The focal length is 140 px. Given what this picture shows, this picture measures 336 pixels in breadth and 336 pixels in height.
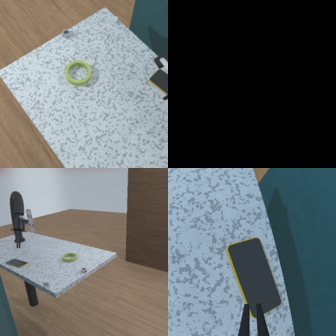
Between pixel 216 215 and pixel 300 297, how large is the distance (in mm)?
484

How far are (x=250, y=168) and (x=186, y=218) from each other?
208mm

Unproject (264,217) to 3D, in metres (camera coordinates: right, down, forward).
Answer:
(0.028, -0.077, 0.292)

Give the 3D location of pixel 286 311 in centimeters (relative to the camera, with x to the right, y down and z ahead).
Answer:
(7.4, 12.8, 26.9)

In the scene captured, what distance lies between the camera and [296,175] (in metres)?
0.439

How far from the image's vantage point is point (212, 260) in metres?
0.234

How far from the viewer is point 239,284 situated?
0.775ft

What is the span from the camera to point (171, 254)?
207mm

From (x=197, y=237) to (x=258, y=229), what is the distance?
12.5cm

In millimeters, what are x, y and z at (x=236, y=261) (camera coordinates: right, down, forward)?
(-28, 17, 241)

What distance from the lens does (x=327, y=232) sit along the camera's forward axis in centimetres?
37.7

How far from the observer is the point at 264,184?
648 millimetres

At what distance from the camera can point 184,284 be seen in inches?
8.18

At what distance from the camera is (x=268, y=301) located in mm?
250

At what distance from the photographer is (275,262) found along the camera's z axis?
0.920 ft
